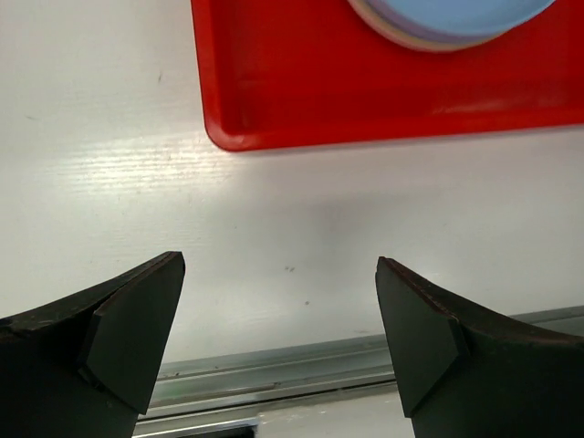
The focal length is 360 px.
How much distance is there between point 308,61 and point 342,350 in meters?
0.29

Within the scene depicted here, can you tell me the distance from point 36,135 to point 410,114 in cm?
34.0

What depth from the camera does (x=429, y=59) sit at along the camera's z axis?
33.6 centimetres

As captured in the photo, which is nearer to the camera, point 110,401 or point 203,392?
point 110,401

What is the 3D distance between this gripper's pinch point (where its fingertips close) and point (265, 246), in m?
0.20

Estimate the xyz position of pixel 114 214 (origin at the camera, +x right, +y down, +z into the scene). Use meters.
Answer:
(-0.164, -0.007, 0.329)

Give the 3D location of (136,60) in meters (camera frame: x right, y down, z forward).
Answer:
(-0.137, -0.142, 0.312)

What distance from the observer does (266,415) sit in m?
0.37

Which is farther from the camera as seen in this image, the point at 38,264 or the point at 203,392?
the point at 203,392

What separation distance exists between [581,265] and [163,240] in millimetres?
442

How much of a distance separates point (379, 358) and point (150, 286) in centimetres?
32.8

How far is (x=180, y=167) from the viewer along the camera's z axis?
32.9 cm

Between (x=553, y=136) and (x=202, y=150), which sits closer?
(x=202, y=150)

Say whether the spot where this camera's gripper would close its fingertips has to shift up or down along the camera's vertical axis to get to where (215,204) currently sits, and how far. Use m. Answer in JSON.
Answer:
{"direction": "up", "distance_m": 0.033}

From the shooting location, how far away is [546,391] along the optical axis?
0.177ft

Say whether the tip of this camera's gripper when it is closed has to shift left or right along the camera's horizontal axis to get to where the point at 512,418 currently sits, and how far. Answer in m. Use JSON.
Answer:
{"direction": "right", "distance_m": 0.044}

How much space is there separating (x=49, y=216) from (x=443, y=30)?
36.7cm

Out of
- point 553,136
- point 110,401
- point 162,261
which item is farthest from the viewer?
point 553,136

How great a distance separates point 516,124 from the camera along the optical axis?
27.9cm

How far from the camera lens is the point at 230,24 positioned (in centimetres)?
31.2

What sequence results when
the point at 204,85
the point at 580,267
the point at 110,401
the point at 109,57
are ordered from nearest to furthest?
the point at 110,401 < the point at 204,85 < the point at 109,57 < the point at 580,267

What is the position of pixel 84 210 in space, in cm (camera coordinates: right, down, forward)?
(-19.0, -1.1, 32.6)

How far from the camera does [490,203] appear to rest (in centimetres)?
36.6

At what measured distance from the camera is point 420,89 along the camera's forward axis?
340 mm

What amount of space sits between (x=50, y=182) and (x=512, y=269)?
0.47 meters

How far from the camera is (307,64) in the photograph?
326 mm

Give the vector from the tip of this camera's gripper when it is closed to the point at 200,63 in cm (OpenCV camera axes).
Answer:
(-5.7, -12.7, 9.7)
